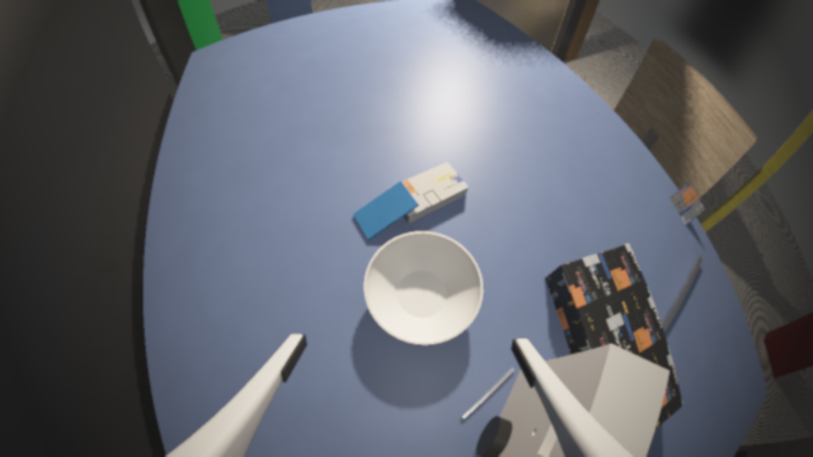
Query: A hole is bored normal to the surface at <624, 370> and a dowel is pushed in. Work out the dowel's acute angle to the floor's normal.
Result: 0 degrees
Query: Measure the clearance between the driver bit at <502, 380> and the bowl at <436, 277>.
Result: 78 millimeters
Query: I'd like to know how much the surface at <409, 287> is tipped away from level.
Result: 0 degrees
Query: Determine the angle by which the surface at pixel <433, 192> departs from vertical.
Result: 90 degrees
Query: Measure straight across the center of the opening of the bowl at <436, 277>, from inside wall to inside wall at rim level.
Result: 120 millimeters
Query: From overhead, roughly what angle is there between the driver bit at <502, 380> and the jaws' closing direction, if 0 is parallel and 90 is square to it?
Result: 41 degrees
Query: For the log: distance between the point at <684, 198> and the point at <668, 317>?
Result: 261 millimeters
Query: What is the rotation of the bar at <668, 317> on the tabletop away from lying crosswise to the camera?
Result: 32 degrees
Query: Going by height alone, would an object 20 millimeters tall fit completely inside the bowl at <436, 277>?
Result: yes
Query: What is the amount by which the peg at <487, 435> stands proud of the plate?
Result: 14 millimeters
